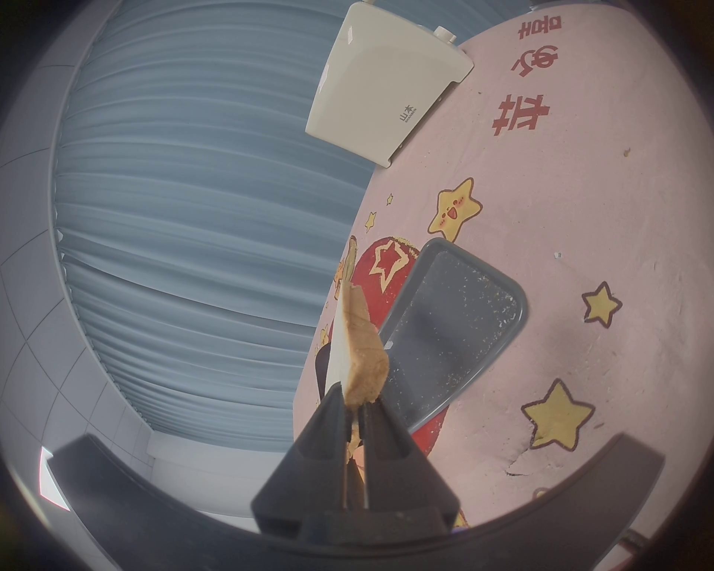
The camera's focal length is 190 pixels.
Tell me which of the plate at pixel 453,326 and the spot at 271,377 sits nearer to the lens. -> the plate at pixel 453,326
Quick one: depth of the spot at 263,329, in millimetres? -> 1097 millimetres
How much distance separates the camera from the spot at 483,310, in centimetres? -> 10.7 centimetres
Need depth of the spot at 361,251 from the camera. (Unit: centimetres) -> 35.0 centimetres
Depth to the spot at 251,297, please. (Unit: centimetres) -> 99.6 centimetres
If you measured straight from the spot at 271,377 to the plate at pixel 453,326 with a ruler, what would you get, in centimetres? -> 162.1 centimetres
